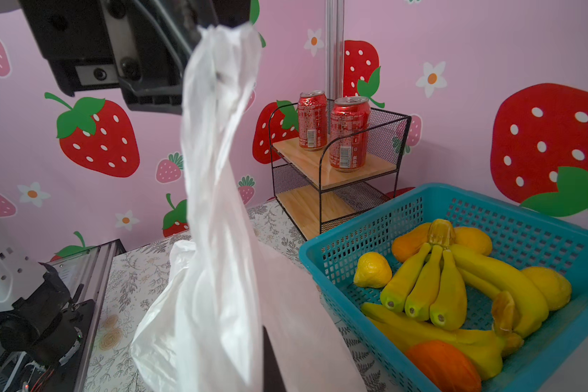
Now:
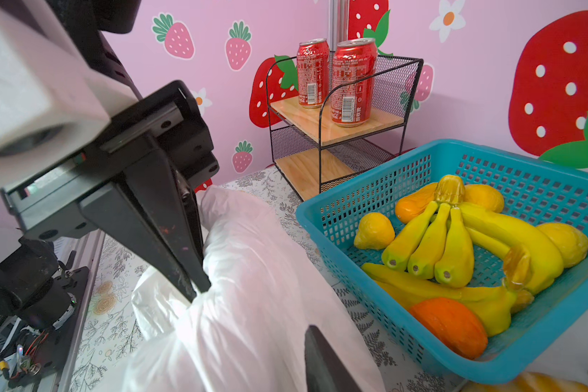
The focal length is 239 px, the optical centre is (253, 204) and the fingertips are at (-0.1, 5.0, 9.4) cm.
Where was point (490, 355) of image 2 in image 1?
out of view
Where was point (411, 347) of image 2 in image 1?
[410, 390]
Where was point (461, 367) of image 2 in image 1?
out of view
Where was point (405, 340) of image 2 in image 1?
[405, 383]
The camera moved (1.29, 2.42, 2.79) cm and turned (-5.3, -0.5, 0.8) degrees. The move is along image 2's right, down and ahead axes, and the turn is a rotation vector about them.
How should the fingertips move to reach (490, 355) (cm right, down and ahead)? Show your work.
Same point in image 1: out of view, so can't triangulate
Depth by eye: about 20.0 cm
Right of the camera: about 19.9 cm
Down from the camera: about 11.9 cm
From the fingertips = (right, down, depth) - fingertips = (19.9, 11.9, 20.0) - (-0.1, 5.0, 9.4) = (20.0, 6.9, 10.6) cm
Would the fingertips close on that exact spot? no
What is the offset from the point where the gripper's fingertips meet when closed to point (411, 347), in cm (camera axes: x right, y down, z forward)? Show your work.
Same point in image 1: (410, 390)
Lens distortion: small
With the camera's turn undone = (410, 390) rotated by (5.3, 0.5, -0.8) degrees = (405, 356)
Disparity in y = 356 - 347 = 9 px, too small to triangulate
Depth by eye: about 26.1 cm
Right of the camera: about 17.3 cm
Down from the camera: about 14.6 cm
From the fingertips = (right, down, depth) - fingertips = (17.3, 14.6, 26.1) - (-0.1, 5.0, 9.4) = (17.4, 9.6, 16.7) cm
Would the fingertips close on that exact spot? no
